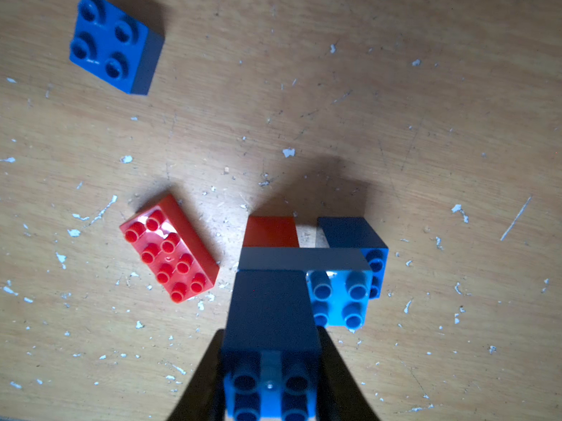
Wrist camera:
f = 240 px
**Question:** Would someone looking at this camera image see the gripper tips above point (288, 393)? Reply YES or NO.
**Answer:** YES.

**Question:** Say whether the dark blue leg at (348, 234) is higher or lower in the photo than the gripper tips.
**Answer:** In the photo, the dark blue leg at (348, 234) appears higher than the gripper tips.

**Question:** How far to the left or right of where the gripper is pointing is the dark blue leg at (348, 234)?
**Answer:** 5.1 cm right, approximately.

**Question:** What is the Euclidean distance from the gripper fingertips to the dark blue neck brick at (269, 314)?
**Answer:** 2.1 cm from the fingertips.

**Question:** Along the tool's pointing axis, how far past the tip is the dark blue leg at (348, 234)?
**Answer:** About 5.9 cm along the axis.

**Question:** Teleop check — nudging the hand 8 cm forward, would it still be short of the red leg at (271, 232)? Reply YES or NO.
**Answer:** NO

